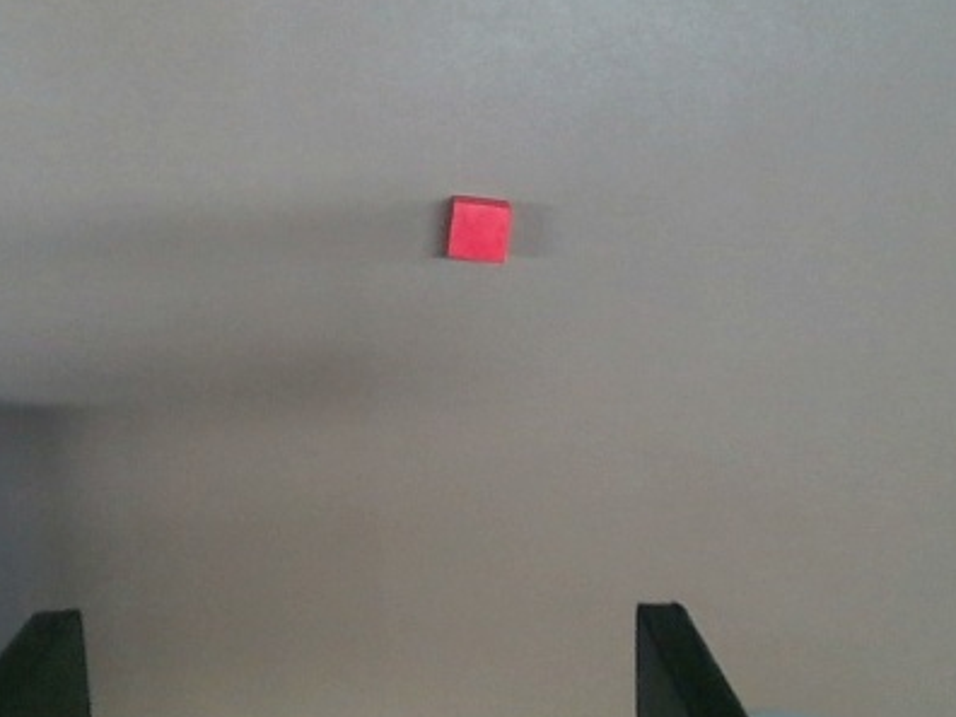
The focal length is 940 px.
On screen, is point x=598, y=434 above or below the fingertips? above
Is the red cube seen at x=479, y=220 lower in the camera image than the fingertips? no
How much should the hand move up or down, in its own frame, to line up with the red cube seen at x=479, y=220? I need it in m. 0.050 up
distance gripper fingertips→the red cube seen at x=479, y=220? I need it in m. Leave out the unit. 0.423
